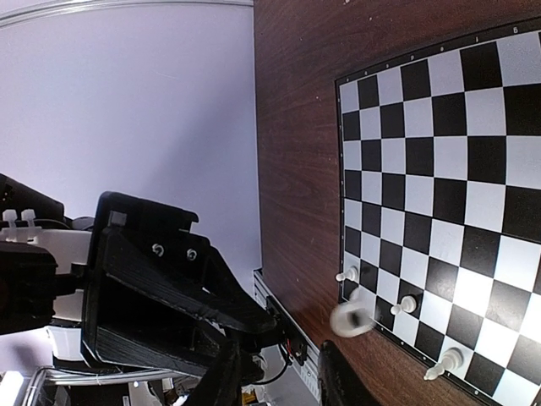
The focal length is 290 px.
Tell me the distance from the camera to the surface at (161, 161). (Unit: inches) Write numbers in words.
Twenty-five inches
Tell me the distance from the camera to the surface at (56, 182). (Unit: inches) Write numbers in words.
Twenty-one inches
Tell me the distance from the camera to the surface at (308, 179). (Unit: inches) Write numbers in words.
Seventeen inches
